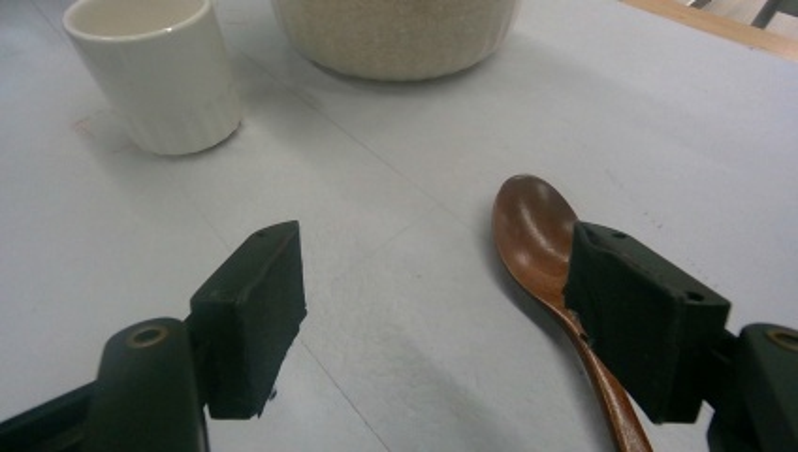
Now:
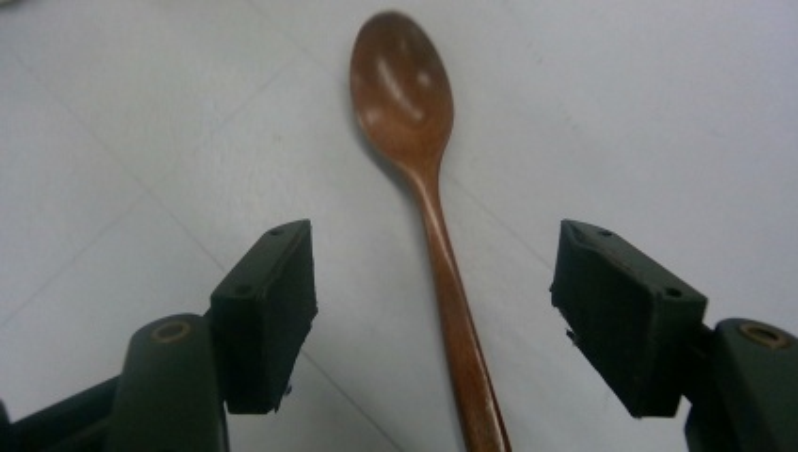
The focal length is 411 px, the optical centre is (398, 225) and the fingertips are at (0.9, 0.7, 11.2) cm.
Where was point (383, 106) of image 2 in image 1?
[529, 251]
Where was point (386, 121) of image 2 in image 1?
[535, 265]
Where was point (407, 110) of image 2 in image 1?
[555, 255]
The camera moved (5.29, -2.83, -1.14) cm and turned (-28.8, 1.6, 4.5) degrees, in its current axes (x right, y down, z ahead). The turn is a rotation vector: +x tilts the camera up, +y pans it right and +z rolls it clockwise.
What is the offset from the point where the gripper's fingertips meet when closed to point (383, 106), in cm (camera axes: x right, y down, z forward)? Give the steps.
In image 1: (529, 251)
Lens distortion: small
With the camera's turn undone = (529, 251) rotated by (28.8, -1.6, -4.5) degrees = (523, 21)
Parallax in x = 523 - 383 = 140 px
Pixels from centre = 523 - 398 = 125 px
Depth = (focal length * move right - pixels from centre * move ahead) / parallax = (411 * 5.29 - 125 * (-1.14)) / 140 = (2174.19 - (-142.5)) / 140 = 2316.69 / 140 = 16.5 cm
Right of the camera = (x - centre x) * depth / focal length = (383 - 398) * 16.5 / 411 = -0.6 cm
Down from the camera = (y - centre y) * depth / focal length = (106 - 225) * 16.5 / 411 = -4.8 cm
Offset = (right, down, depth) - fingertips = (-0.6, -4.8, 16.5) - (0.9, 0.7, 11.2) = (-1.5, -5.5, 5.3) cm
Would the fingertips close on that exact spot? no
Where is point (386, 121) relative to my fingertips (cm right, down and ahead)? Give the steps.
In image 1: (535, 265)
Lens distortion: small
With the camera's turn undone = (535, 265) rotated by (28.8, -1.6, -4.5) degrees = (528, 37)
Parallax in x = 528 - 386 = 142 px
Pixels from centre = 528 - 398 = 130 px
Depth = (focal length * move right - pixels from centre * move ahead) / parallax = (411 * 5.29 - 130 * (-1.14)) / 142 = (2174.19 - (-148.2)) / 142 = 2322.39 / 142 = 16.4 cm
Right of the camera = (x - centre x) * depth / focal length = (386 - 398) * 16.4 / 411 = -0.5 cm
Down from the camera = (y - centre y) * depth / focal length = (121 - 225) * 16.4 / 411 = -4.1 cm
Offset = (right, down, depth) - fingertips = (-0.5, -4.1, 16.4) - (0.9, 0.7, 11.2) = (-1.4, -4.8, 5.2) cm
Would the fingertips close on that exact spot? no
